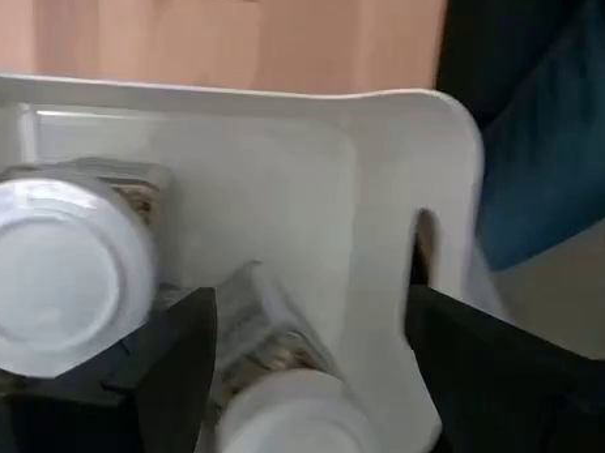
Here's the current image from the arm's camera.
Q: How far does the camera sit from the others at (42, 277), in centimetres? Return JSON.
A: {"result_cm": 8.4}
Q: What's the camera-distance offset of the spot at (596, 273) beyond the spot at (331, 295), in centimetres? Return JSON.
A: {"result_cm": 101.3}
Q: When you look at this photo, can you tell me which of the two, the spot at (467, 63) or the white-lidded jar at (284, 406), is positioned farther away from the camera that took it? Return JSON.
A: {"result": "spot at (467, 63)"}
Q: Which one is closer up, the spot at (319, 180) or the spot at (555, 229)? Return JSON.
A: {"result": "spot at (319, 180)"}
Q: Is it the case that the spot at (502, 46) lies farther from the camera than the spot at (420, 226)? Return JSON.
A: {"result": true}
